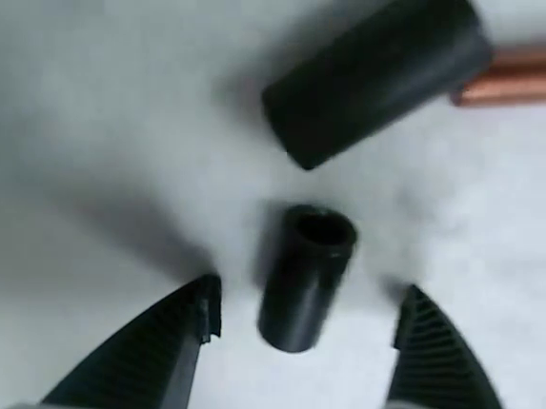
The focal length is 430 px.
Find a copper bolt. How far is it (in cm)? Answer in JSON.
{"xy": [508, 80], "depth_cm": 7.1}
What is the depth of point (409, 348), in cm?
9.5
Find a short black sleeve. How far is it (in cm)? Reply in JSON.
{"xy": [308, 276], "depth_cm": 9.4}
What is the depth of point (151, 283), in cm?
11.6
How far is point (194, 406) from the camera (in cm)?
15.1
